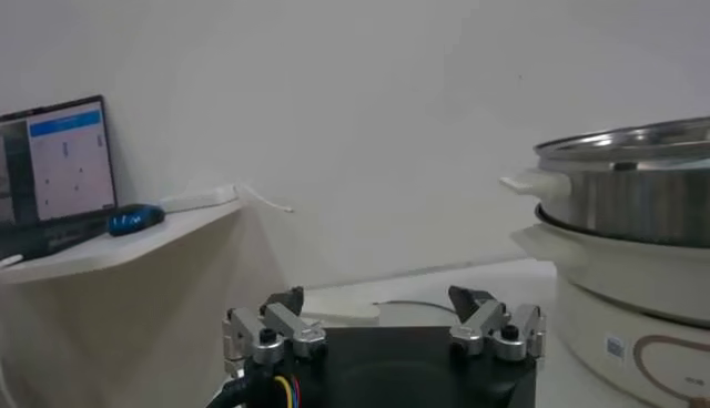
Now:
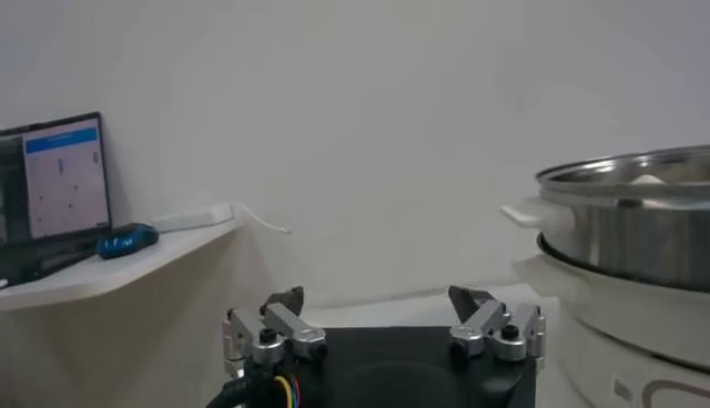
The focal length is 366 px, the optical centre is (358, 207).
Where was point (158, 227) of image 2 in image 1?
[164, 208]
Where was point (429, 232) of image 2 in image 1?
[430, 210]
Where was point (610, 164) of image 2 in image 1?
[608, 138]
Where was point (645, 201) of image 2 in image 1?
[640, 163]
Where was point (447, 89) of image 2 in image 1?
[448, 67]
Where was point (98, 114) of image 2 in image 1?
[101, 97]
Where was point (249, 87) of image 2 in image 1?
[250, 67]
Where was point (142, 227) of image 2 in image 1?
[149, 207]
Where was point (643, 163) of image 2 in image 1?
[639, 136]
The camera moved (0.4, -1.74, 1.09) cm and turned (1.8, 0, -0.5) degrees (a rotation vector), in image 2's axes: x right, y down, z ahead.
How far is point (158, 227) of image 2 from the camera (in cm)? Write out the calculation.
In image 1: (164, 208)
Lens distortion: small
With the camera's turn undone = (164, 208) rotated by (-1.8, 0, 0.5) degrees = (164, 218)
Shift in y = 218 - 227 = -9 px, too small to triangulate
Depth by eye ≈ 64.7 cm
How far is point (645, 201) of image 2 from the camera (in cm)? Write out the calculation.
In image 1: (640, 163)
Lens distortion: small
With the camera's turn undone = (640, 163) rotated by (-1.8, 0, 0.5) degrees = (639, 177)
Shift in y = 177 - 201 = -24 px
Pixels from centre = 177 - 207 = -30 px
Depth = (focal length · move down - pixels from centre · move ahead) / shift = (366 · (-1.74) - (-30) · 1.09) / (-24) = (-636.84 - (-32.7)) / (-24) = -604.14 / (-24) = 25.2 cm
